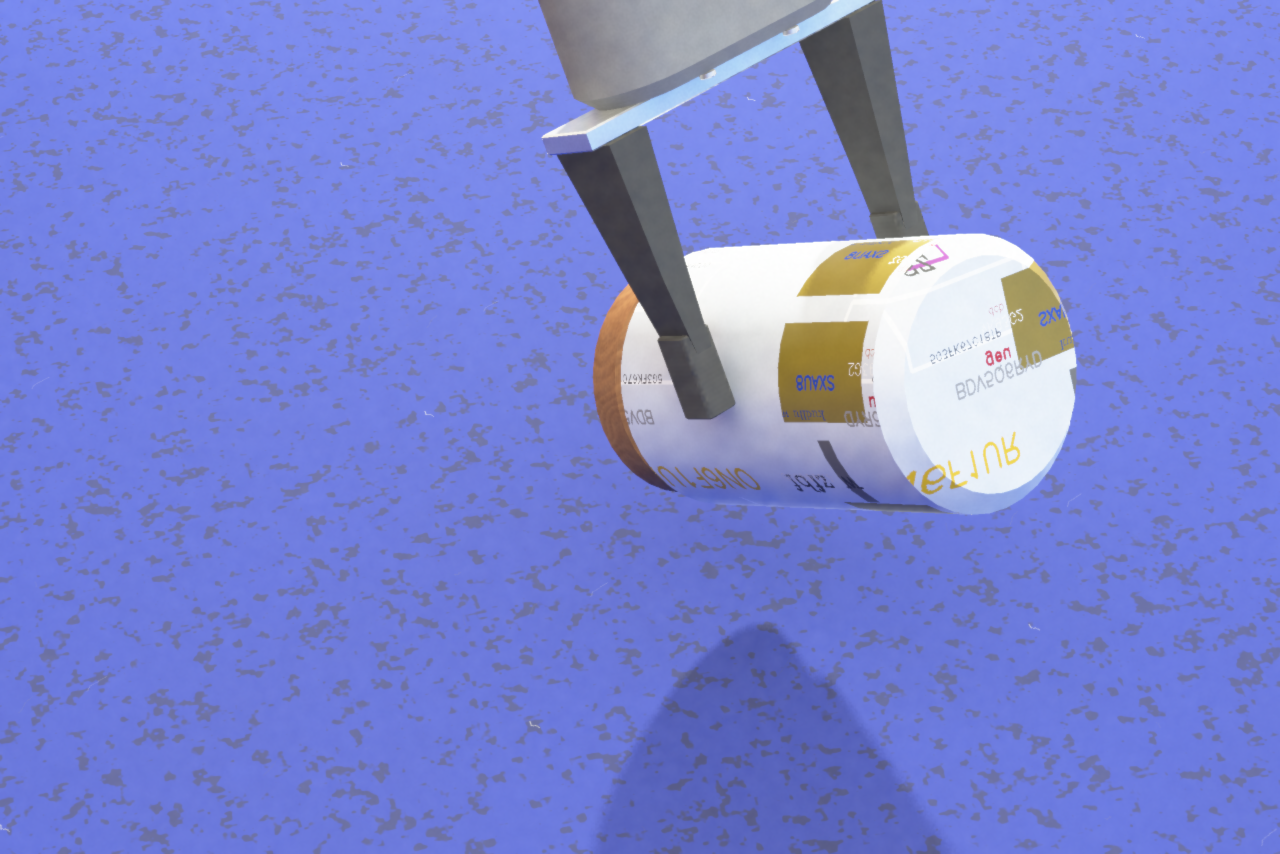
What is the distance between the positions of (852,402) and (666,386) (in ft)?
0.27

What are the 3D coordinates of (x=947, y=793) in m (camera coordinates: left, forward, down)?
(-0.090, 0.949, 0.107)

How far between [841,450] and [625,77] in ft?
0.39

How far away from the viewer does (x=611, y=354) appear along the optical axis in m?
0.99

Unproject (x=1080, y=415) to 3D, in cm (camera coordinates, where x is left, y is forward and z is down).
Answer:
(-14.7, 108.8, -0.4)

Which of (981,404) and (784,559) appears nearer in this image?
(981,404)

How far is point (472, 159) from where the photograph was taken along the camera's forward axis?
4.003ft

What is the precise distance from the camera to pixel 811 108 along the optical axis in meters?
1.24

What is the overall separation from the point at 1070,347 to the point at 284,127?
416 mm

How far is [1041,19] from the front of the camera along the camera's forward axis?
1289 millimetres

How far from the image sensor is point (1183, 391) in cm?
109.7

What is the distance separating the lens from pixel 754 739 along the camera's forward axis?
3.180ft

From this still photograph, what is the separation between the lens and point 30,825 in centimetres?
94.9

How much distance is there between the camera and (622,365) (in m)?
0.98

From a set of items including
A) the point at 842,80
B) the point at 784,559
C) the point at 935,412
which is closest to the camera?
the point at 935,412

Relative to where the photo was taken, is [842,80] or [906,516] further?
[906,516]

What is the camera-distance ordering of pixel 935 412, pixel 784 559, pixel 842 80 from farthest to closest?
1. pixel 784 559
2. pixel 842 80
3. pixel 935 412

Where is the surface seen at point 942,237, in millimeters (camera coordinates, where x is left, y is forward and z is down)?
(-85, 912, -53)

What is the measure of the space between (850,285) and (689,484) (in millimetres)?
101

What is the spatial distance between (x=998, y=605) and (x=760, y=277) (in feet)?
0.47

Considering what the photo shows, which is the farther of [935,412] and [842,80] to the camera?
[842,80]

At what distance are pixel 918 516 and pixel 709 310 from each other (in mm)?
134

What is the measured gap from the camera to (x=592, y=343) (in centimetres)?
112.7
